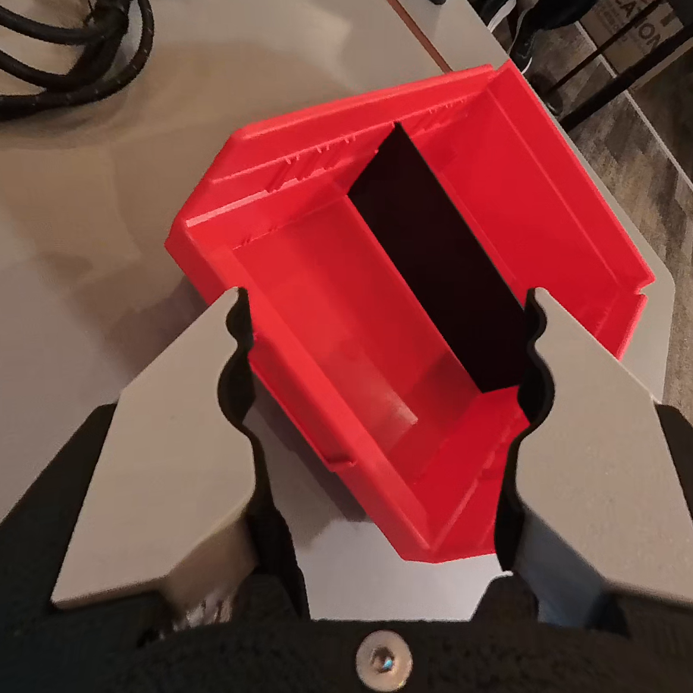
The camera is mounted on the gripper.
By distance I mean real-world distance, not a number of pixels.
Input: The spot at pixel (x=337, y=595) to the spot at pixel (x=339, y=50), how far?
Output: From the spot at pixel (x=337, y=595) to the spot at pixel (x=339, y=50) it is 42.0 centimetres.
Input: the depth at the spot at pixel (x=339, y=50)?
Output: The spot at pixel (x=339, y=50) has a depth from the camera of 41.4 centimetres.
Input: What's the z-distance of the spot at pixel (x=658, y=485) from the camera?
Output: The distance between the lens and the spot at pixel (x=658, y=485) is 7.0 centimetres.
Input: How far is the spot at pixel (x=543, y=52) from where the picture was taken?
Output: Measured from the camera, the spot at pixel (x=543, y=52) is 258.4 centimetres away.
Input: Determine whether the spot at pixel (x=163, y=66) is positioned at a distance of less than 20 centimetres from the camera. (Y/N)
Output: N
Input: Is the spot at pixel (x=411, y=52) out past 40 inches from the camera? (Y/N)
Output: N
